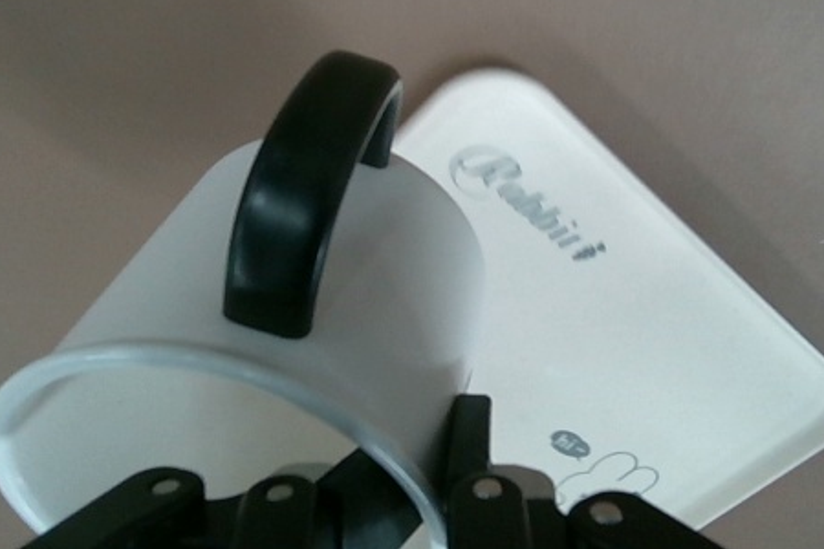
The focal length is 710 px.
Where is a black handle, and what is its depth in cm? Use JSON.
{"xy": [337, 121], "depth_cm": 12.6}
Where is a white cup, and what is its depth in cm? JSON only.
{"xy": [244, 418], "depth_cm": 19.2}
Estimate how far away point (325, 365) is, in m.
0.125
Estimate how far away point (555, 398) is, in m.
0.394
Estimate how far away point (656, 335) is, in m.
0.376
